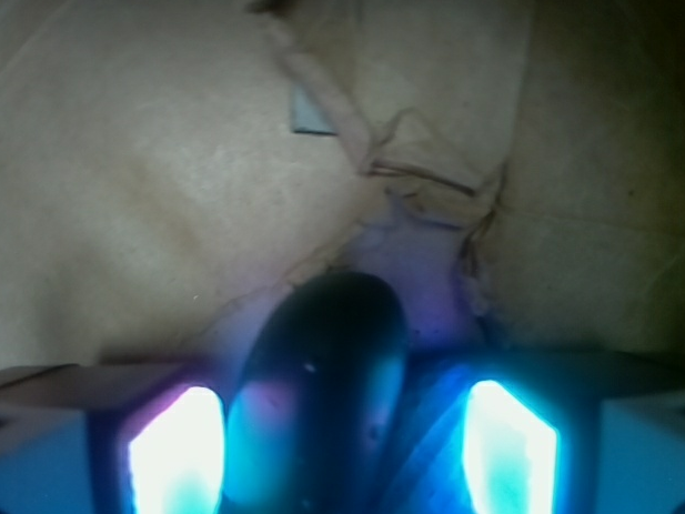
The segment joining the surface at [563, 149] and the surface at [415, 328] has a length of 4.0 cm.
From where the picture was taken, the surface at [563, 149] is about 6.2 cm away.
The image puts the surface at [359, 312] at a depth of 6.6 cm.
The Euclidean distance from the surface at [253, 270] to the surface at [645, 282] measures 7.1 cm.
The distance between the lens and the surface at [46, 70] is 6.2 cm.
